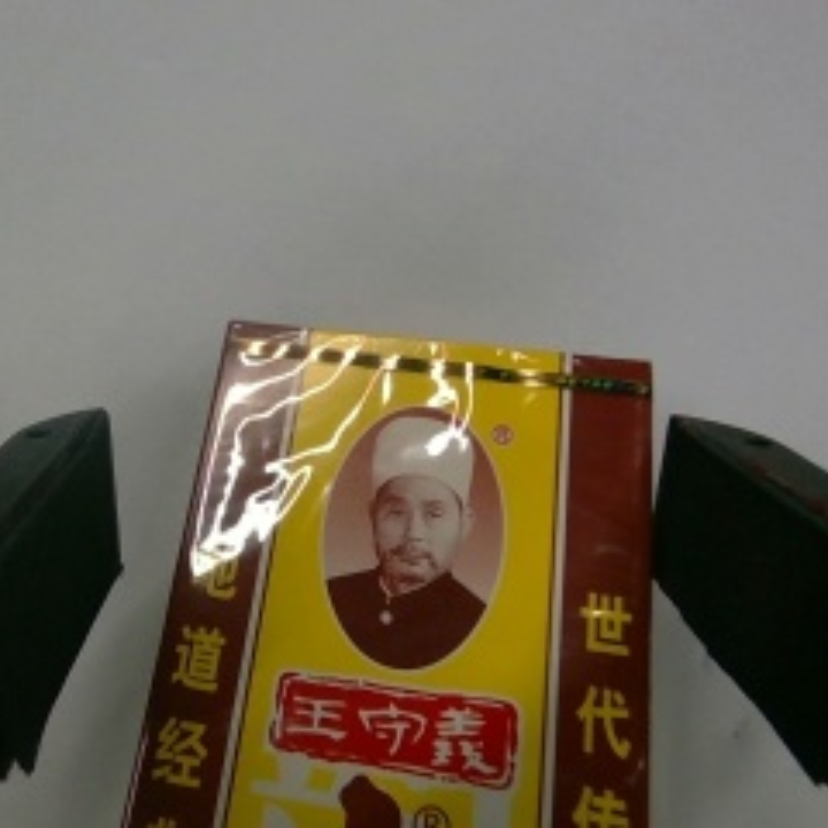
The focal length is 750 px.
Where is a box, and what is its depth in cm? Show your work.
Location: (405, 667)
Opposite edges: (178, 575), (647, 583)
Apparent size = √((647 − 178)² + (583 − 575)²) = 469 px
Physical size ≈ 5.9 cm
Distance = focal length × physical size ÷ apparent size = 750 × 5.9 ÷ 469 = 9.4 cm
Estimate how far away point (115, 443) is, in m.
0.13
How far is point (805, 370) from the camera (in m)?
0.12
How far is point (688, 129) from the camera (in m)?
0.14
